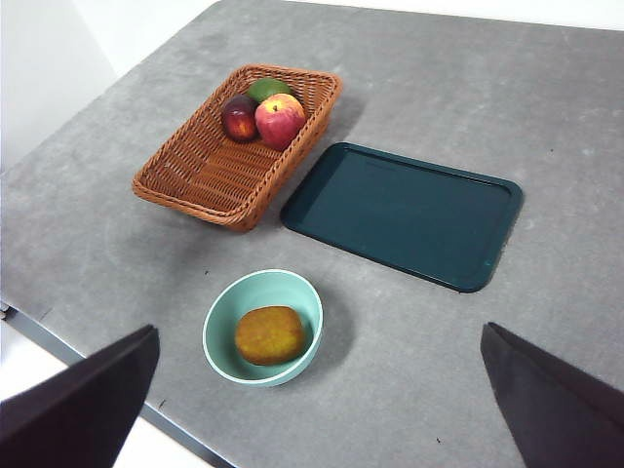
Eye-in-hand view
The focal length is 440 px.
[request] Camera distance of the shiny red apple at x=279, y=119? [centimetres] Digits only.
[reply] 59.1
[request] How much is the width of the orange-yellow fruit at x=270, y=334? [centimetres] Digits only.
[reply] 6.9
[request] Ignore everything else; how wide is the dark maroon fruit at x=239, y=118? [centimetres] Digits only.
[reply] 4.7
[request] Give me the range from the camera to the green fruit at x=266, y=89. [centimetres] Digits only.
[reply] 64.7
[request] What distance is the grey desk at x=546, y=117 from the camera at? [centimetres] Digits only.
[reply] 59.2
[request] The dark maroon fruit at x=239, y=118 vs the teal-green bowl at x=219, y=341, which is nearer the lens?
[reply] teal-green bowl
